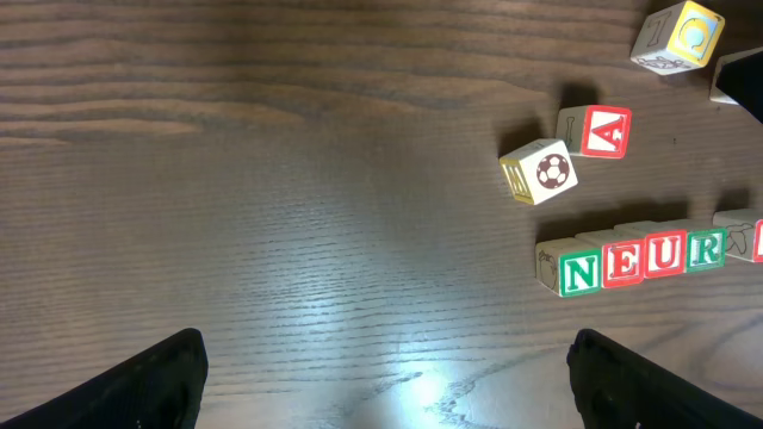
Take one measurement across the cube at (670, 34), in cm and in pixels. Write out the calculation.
True span: about 4.3 cm
Opposite edges: (644, 22), (711, 54)
Apparent span = sqrt((711 - 644)^2 + (54 - 22)^2) = 74 px
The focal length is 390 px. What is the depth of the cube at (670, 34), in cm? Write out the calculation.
Depth = focal length * true span / apparent span = 390 * 4.3 / 74 = 22.7 cm
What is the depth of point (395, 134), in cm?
24.6
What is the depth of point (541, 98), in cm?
25.4
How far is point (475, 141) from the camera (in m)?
0.253
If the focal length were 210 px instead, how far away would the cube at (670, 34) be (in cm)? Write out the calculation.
Depth = focal length * true span / apparent span = 210 * 4.3 / 74 = 12.2 cm
